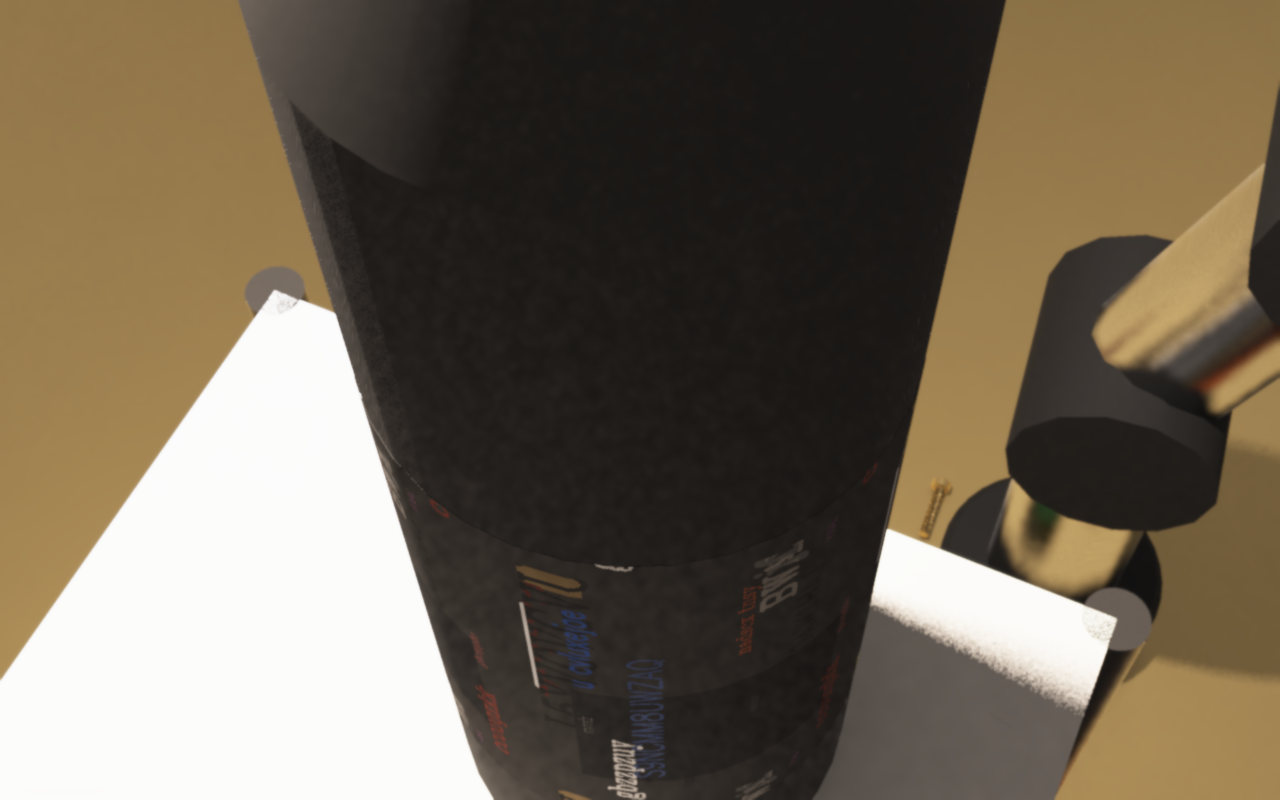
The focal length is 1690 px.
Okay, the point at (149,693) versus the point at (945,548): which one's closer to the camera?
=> The closer one is the point at (149,693).
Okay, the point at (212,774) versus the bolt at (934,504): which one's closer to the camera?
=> The closer one is the point at (212,774).
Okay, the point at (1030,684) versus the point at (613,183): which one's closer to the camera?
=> The closer one is the point at (613,183).
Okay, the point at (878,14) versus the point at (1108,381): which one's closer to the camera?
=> The closer one is the point at (878,14).
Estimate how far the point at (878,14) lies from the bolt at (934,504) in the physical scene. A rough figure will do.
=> Around 0.71 meters, point to point.
